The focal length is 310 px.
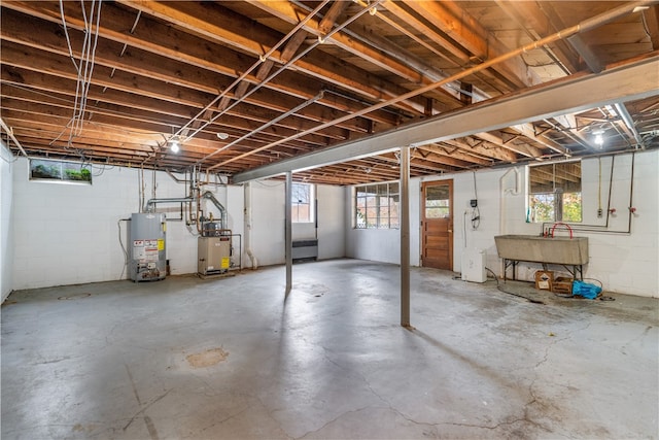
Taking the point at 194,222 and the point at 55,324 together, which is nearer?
the point at 55,324

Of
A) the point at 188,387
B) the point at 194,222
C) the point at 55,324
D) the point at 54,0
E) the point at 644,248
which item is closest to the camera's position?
the point at 54,0

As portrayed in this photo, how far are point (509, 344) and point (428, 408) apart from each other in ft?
5.01

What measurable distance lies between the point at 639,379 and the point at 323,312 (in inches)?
119

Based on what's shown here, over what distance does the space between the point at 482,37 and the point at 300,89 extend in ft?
4.94

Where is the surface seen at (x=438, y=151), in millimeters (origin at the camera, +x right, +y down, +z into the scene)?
(1769, -1106, 5000)

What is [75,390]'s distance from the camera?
2264 millimetres

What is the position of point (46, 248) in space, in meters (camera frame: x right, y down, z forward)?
(-5.08, 0.52, 5.52)

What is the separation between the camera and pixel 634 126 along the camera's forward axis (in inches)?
144

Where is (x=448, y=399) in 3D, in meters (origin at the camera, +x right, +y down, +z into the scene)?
(0.83, 1.25, 2.15)

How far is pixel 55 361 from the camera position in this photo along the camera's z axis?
8.93 ft

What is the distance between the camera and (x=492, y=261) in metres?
6.51

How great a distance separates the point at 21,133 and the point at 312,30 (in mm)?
4760

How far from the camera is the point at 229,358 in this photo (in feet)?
9.14

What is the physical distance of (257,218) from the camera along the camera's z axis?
8.02 m

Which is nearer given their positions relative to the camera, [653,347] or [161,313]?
[653,347]

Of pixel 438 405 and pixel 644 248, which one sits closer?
pixel 438 405

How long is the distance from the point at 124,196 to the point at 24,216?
4.96ft

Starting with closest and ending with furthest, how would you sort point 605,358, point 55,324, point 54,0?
point 54,0 < point 605,358 < point 55,324

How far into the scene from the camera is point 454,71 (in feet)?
8.84

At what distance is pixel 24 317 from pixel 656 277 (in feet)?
29.2

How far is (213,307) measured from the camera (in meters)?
4.37

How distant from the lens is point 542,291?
17.2ft
